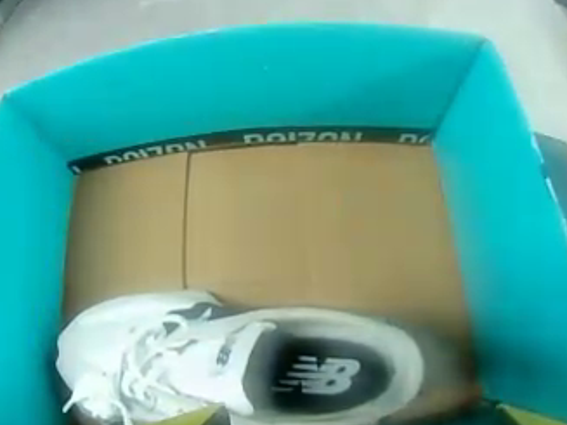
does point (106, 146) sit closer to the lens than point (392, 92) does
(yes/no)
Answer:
no
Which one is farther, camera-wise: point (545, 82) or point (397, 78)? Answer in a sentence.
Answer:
Between point (545, 82) and point (397, 78), the more distant from the lens is point (545, 82).
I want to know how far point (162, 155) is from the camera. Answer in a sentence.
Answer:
The camera is separated from point (162, 155) by 37.2 cm.
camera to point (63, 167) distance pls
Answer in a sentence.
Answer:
The picture puts point (63, 167) at a depth of 34.2 cm.
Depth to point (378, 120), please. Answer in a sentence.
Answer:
The camera sees point (378, 120) at a depth of 33.6 cm.
